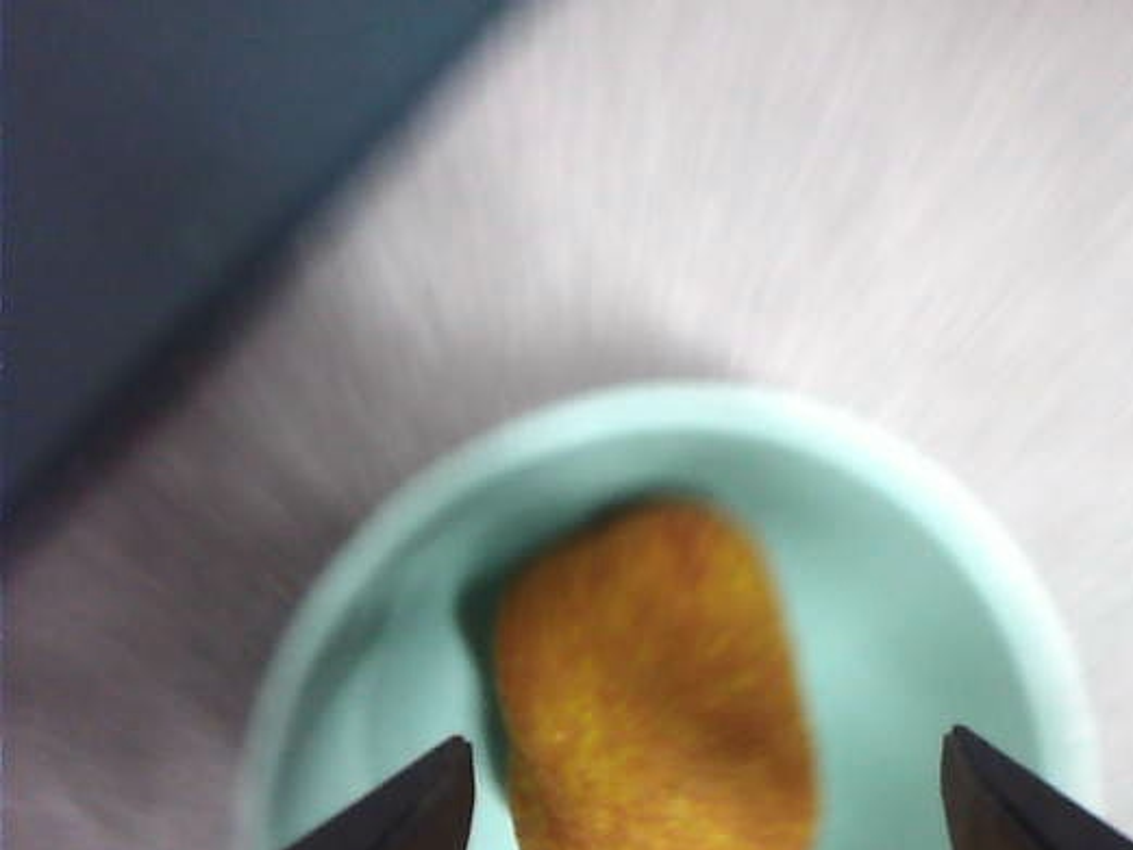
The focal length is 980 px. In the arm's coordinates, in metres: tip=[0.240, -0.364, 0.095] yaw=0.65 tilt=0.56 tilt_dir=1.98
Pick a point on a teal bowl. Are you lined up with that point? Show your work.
Teal bowl: pixel (925, 629)
Where the gripper would land: (692, 751)
Offset right in the image ≈ 0.044 m
Offset up in the image ≈ 0.020 m
Image right, in the arm's axes = (cos(yaw), sin(yaw)) = (cos(0.65), sin(0.65)) = (0.796, 0.605)
Image up, in the arm's axes = (-sin(yaw), cos(yaw)) = (-0.605, 0.796)
Move = offset right × image right + offset up × image up = 0.044 × (0.796, 0.605) + 0.020 × (-0.605, 0.796) = (0.023, 0.043) m
Target = tip + move = (0.240, -0.364) + (0.023, 0.043) = (0.263, -0.321) m
Distance to move = √(0.023² + 0.043²) = 0.049 m
Lined up (within 0.02 m)? 0.049 ≥ 0.02, so no
